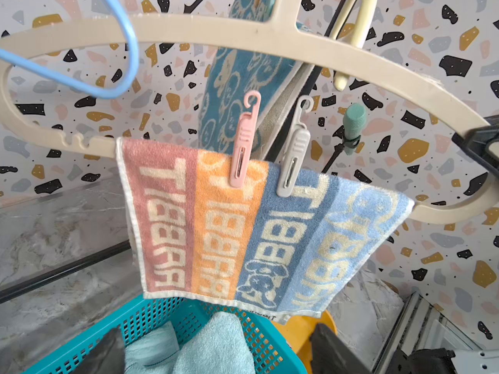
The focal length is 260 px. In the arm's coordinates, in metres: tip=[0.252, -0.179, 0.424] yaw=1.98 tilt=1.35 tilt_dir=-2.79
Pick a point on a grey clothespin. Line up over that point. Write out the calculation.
Grey clothespin: pixel (293, 150)
Where the gripper would land: below the picture
Offset right in the picture ≈ 0.064 m
Offset up in the picture ≈ 0.143 m
Picture right, in the arm's axes = (cos(yaw), sin(yaw)) = (cos(1.98), sin(1.98)) = (-0.398, 0.917)
Picture up, in the arm's axes = (-sin(yaw), cos(yaw)) = (-0.917, -0.398)
Move = offset right × picture right + offset up × picture up = 0.064 × (-0.398, 0.917) + 0.143 × (-0.917, -0.398) = (-0.157, 0.002) m
Goal = tip + move = (0.252, -0.179) + (-0.157, 0.002) = (0.095, -0.177) m
Length of the move = √((-0.157)² + 0.002²) = 0.157 m
Already lined up (within 0.02 m)? 0.157 ≥ 0.02, so no
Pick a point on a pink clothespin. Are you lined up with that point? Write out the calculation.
Pink clothespin: pixel (243, 143)
Where the gripper would land: below the picture
Offset right in the picture ≈ 0.023 m
Offset up in the picture ≈ 0.147 m
Picture right, in the arm's axes = (cos(yaw), sin(yaw)) = (cos(1.98), sin(1.98)) = (-0.398, 0.917)
Picture up, in the arm's axes = (-sin(yaw), cos(yaw)) = (-0.917, -0.398)
Move = offset right × picture right + offset up × picture up = 0.023 × (-0.398, 0.917) + 0.147 × (-0.917, -0.398) = (-0.144, -0.037) m
Goal = tip + move = (0.252, -0.179) + (-0.144, -0.037) = (0.108, -0.216) m
Length of the move = √((-0.144)² + (-0.037)²) = 0.149 m
Lined up (within 0.02 m)? 0.149 ≥ 0.02, so no
